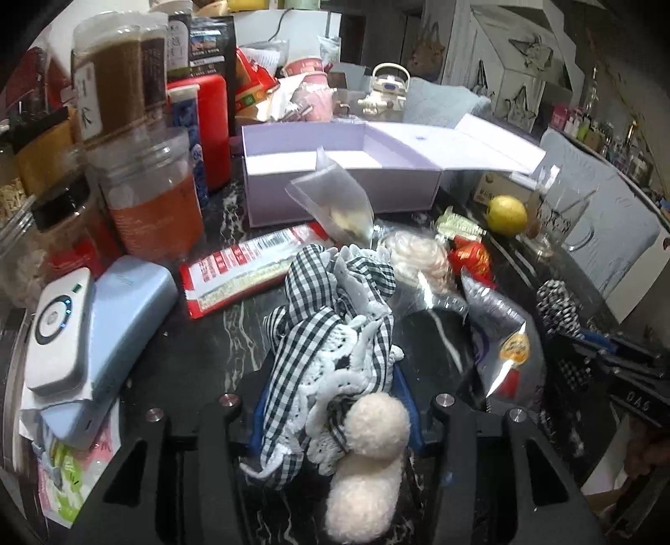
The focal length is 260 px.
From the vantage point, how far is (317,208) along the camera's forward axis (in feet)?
0.651

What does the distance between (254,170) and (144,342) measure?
0.940ft

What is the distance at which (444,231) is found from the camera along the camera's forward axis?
250 mm

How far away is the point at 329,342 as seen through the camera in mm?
78

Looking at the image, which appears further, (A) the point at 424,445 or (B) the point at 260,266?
(B) the point at 260,266

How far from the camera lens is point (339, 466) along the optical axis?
6.8 cm

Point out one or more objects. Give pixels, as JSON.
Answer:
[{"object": "checked lace cloth", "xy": [335, 336]}, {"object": "lilac box", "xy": [279, 192]}]

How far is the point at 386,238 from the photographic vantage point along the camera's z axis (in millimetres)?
232

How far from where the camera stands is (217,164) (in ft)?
0.910

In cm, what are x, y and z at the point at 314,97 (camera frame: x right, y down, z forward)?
(-3.3, -32.4, 36.2)

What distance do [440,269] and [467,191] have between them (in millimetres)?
251

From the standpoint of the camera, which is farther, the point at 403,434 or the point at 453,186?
the point at 453,186

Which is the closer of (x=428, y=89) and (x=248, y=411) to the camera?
(x=248, y=411)

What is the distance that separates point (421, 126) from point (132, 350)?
0.549 m

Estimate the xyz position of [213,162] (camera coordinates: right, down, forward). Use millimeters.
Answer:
(-149, -150, 269)

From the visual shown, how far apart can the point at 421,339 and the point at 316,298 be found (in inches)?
4.56

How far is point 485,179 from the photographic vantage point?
328mm

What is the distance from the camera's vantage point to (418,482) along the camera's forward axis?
4.19 inches
